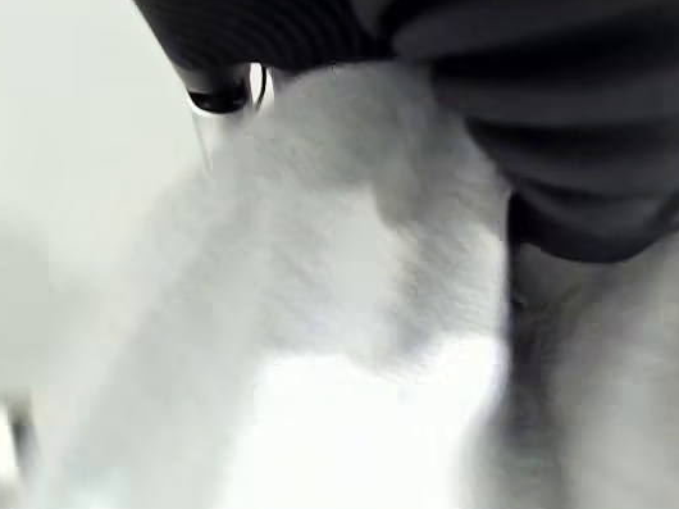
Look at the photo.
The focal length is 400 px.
the spot at column 460, row 126 distance from lens: 7.8 cm.
camera range to the spot at column 141, row 457: 7.4 cm.
deeper object, the spot at column 495, row 140 vs the spot at column 209, row 171: The spot at column 209, row 171.
camera depth of the spot at column 222, row 178: 8.3 cm.
the spot at column 141, row 457 → the spot at column 209, row 171 length: 5.9 cm.
est. distance the spot at column 495, row 140 to the spot at column 222, row 178: 5.3 cm.
